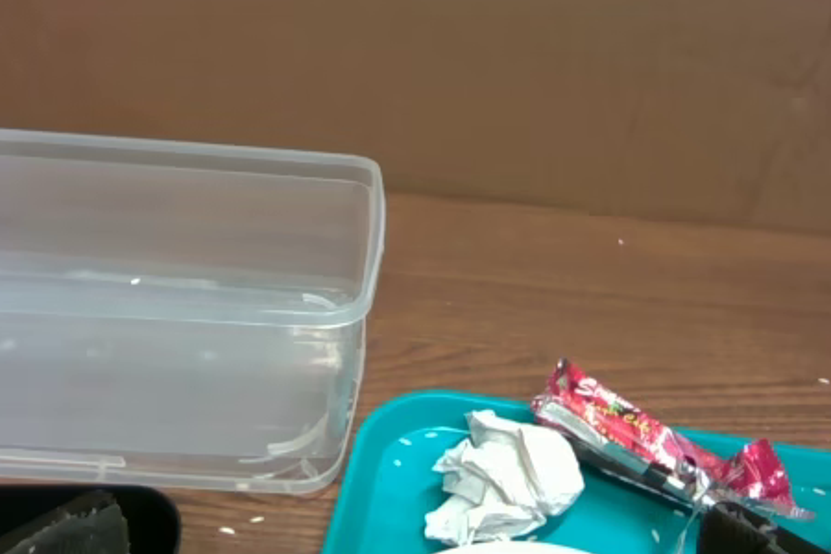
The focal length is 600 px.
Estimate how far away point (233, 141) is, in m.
0.60
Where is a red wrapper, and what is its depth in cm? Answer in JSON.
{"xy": [750, 475], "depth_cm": 27.1}
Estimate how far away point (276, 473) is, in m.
0.29
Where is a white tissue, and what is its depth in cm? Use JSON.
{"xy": [512, 468], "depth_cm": 27.7}
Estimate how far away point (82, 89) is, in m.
0.58
